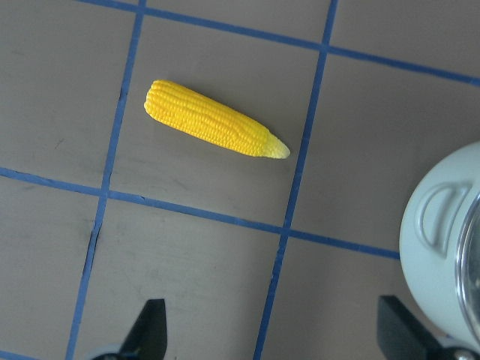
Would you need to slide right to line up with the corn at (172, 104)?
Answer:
no
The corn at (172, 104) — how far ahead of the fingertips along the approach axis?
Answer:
approximately 25.1 centimeters
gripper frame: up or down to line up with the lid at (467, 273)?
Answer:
down
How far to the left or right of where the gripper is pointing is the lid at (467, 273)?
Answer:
19.3 centimeters to the right
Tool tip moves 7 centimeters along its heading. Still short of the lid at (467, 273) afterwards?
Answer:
yes
